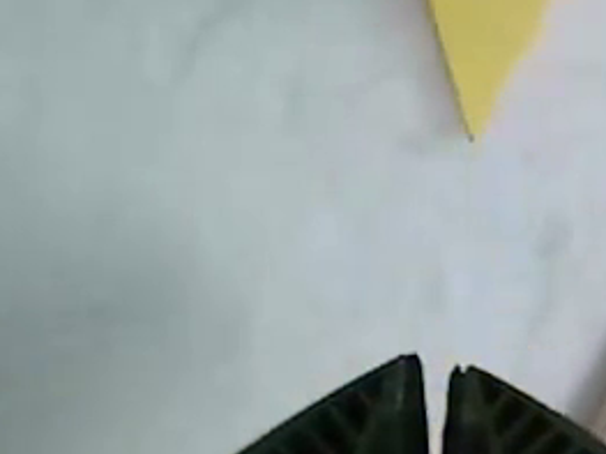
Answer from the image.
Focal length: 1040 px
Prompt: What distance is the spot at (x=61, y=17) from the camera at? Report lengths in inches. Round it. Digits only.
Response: 8

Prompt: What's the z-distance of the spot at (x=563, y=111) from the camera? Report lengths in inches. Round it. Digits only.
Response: 7

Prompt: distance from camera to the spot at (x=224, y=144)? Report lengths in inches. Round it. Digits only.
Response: 8

